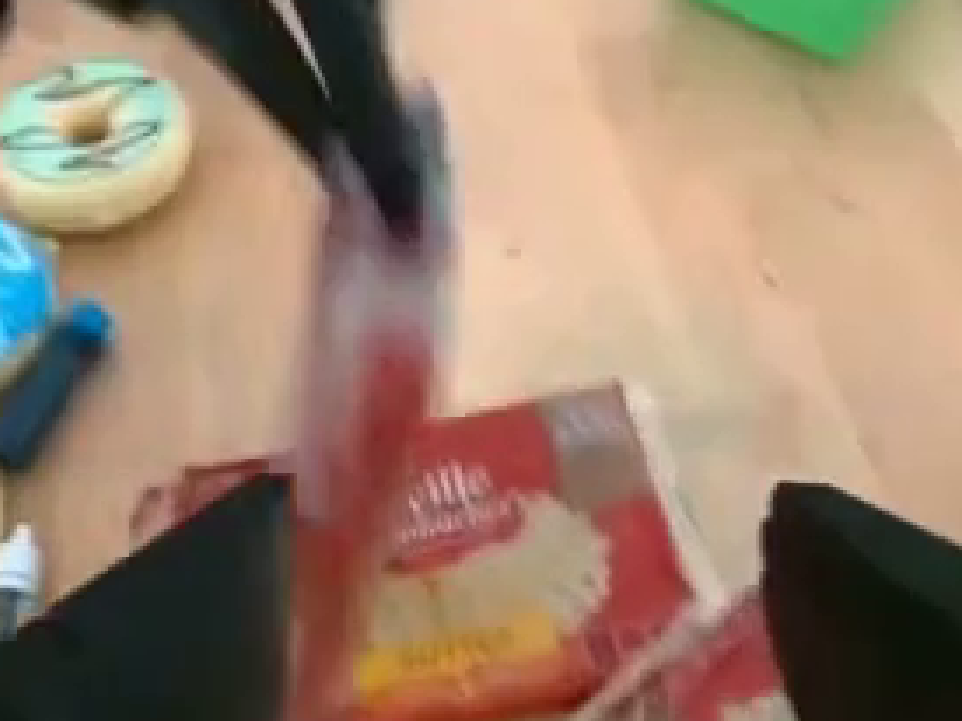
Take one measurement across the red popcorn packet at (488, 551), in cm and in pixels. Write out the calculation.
Physical span ≈ 9.9 cm
Opposite edges: (460, 419), (523, 713)
Span in pixels = √((523 − 460)² + (713 − 419)²) = 301 px
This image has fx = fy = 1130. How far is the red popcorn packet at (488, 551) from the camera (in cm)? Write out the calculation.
Distance = focal length × physical span / span in pixels = 1130 × 9.9 / 301 = 37.2 cm
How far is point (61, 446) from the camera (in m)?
0.397
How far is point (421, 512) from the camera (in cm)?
36.6
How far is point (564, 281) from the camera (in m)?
0.437
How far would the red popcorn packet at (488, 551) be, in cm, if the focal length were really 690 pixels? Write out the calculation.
Distance = focal length × physical span / span in pixels = 690 × 9.9 / 301 = 22.7 cm
